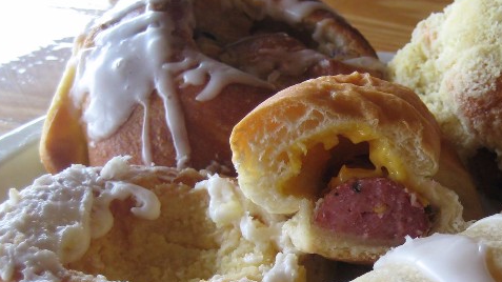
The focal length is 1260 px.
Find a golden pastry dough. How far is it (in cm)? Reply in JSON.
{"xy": [192, 67], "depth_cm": 38.5}
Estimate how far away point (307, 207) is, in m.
0.339
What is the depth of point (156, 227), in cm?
35.3
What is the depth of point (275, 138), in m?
0.326
